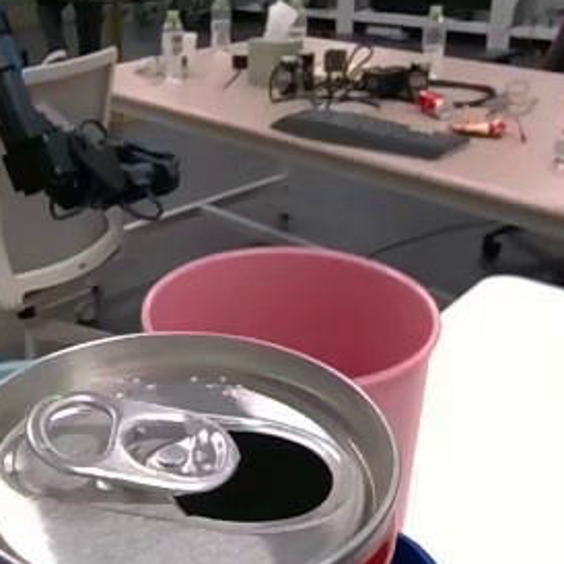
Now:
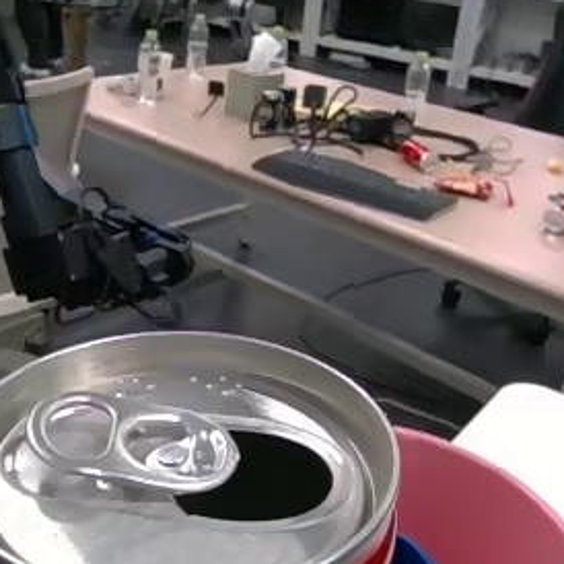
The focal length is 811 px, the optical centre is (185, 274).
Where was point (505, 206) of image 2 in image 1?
[518, 143]
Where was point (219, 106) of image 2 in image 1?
[242, 77]
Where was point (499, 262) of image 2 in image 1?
[506, 190]
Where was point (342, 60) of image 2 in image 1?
[379, 33]
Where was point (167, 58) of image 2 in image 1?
[191, 37]
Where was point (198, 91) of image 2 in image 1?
[223, 66]
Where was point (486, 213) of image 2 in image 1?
[499, 149]
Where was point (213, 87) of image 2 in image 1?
[236, 61]
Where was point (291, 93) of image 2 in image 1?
[309, 58]
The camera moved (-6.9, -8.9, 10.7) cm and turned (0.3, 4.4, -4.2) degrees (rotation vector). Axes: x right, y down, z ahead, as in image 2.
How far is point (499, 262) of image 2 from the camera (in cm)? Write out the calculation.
Same point in image 1: (506, 190)
Lens distortion: small
Without the rotation = (506, 190) rotated by (-0.3, -4.4, 4.2) degrees = (441, 217)
Disparity in x = 441 - 499 = -58 px
Pixels from centre = 441 - 185 = 256 px
Depth = (focal length × move right - pixels from centre × move ahead) / disparity = (811 × (-6.9) - 256 × 10.7) / (-58) = (-5595.9 - 2739.2) / (-58) = -8335.1 / (-58) = 143.7 cm
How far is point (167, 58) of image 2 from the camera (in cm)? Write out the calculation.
Same point in image 1: (191, 37)
Lens distortion: small
Without the rotation = (191, 37) rotated by (-0.3, -4.4, 4.2) degrees = (146, 40)
Disparity in x = 146 - 167 = -21 px
Pixels from centre = 146 - 185 = -39 px
Depth = (focal length × move right - pixels from centre × move ahead) / disparity = (811 × (-6.9) - (-39) × 10.7) / (-21) = (-5595.9 - (-417.3)) / (-21) = -5178.6 / (-21) = 246.6 cm
